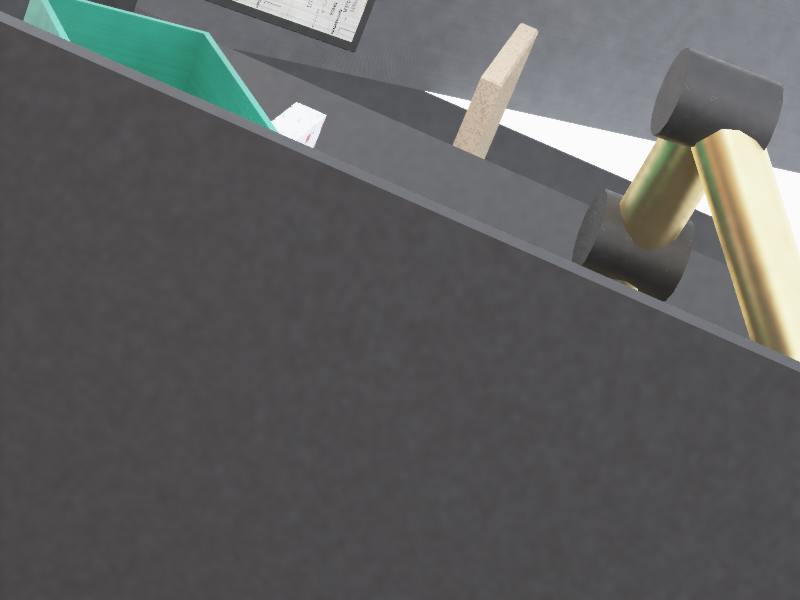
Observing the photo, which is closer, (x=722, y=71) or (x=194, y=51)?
(x=722, y=71)

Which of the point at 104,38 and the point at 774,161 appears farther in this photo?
the point at 774,161

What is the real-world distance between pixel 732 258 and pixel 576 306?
2.028ft

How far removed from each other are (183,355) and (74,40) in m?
0.870

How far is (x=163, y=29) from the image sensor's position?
7.003ft

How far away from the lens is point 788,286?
5.970 ft

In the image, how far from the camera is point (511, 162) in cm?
606.6

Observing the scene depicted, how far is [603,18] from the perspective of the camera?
6.600 metres

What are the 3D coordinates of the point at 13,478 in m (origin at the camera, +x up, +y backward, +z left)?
(-0.124, -1.374, 0.269)

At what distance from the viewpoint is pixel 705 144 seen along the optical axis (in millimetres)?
1853

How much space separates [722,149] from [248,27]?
4302 mm

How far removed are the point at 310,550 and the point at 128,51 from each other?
36.57 inches

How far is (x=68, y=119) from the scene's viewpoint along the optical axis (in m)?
1.284

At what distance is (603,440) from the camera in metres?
1.284

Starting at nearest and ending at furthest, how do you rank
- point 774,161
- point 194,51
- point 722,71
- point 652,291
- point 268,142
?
point 268,142, point 722,71, point 652,291, point 194,51, point 774,161

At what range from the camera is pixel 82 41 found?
83.06 inches

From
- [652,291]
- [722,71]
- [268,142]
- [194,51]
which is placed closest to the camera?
[268,142]

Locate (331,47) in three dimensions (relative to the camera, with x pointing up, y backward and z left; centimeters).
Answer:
(79.1, -618.7, 21.5)

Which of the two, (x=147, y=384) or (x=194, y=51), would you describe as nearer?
(x=147, y=384)

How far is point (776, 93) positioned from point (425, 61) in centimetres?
455.9

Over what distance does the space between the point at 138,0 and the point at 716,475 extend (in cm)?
474.4

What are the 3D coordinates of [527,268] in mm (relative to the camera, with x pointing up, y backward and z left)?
(20, -1258, -81)

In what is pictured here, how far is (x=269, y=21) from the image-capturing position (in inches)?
95.97
